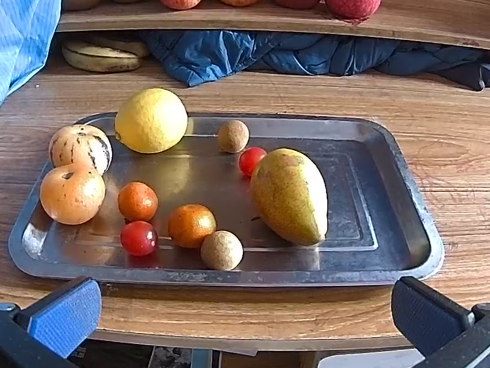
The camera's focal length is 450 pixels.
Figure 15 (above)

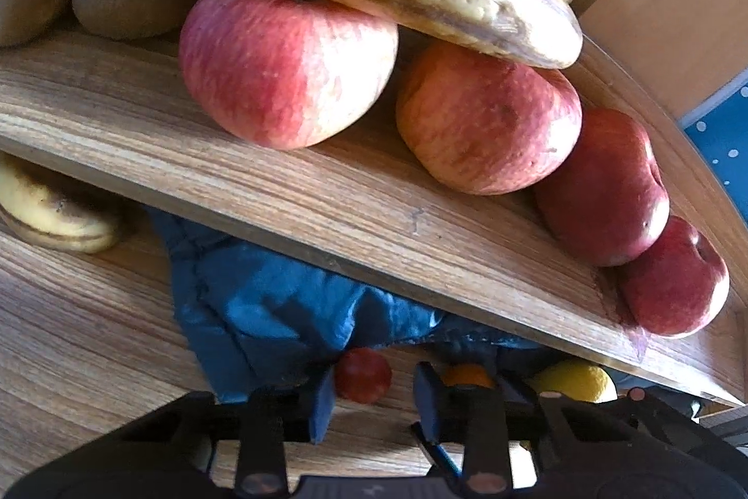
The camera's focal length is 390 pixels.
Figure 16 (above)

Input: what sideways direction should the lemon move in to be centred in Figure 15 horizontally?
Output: Right.
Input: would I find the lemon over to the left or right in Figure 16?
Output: Right.
